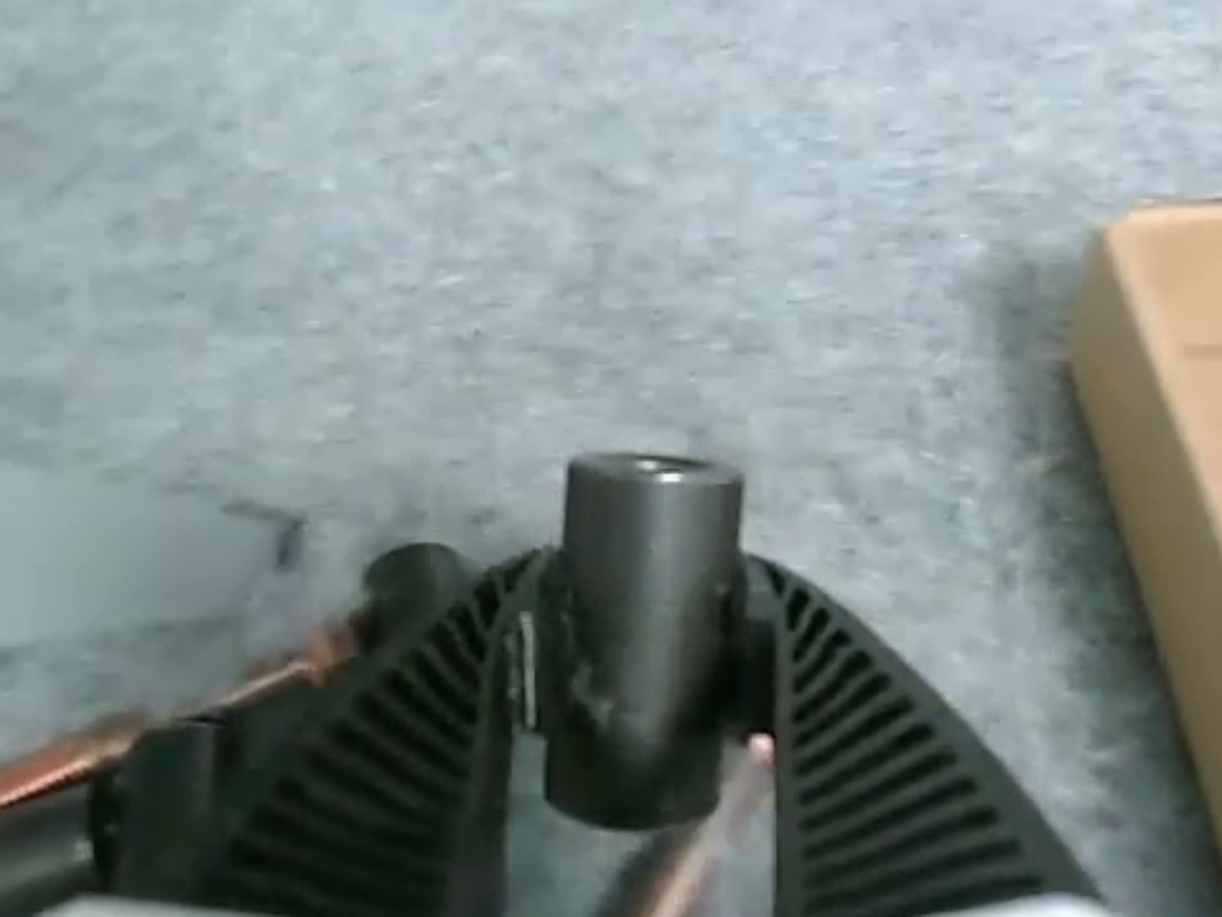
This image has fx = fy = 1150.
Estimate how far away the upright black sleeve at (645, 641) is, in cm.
11.9
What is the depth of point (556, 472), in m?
0.238
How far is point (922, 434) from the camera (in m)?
0.245
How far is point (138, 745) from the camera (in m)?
0.187
